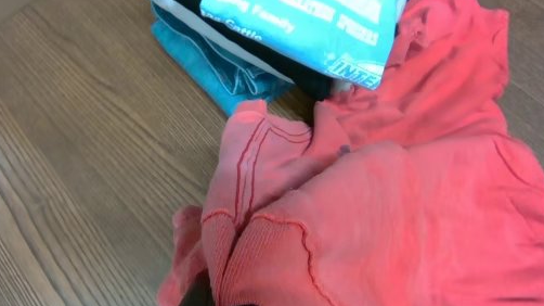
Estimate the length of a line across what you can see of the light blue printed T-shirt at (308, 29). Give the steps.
True size ≈ 15.0 cm
Edge pixels: (233, 29), (393, 29)
Size in pixels = 393 − 233 = 160 px
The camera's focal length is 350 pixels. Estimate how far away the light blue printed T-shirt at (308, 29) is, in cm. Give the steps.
Depth = focal length × true size / size in pixels = 350 × 15.0 / 160 = 32.8 cm
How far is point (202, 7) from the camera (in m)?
0.30
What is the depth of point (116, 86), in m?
0.45
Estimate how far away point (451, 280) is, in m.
0.33
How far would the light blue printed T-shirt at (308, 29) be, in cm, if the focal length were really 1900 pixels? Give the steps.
Depth = focal length × true size / size in pixels = 1900 × 15.0 / 160 = 178.1 cm
